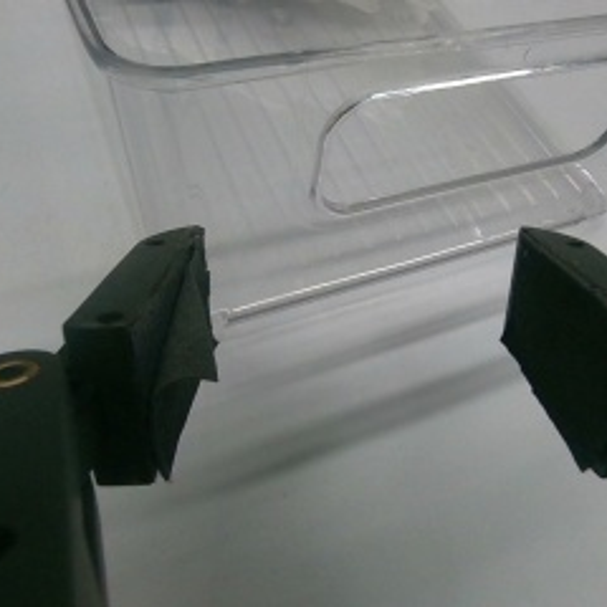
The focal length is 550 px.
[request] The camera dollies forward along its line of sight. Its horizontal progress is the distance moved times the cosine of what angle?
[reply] about 58 deg
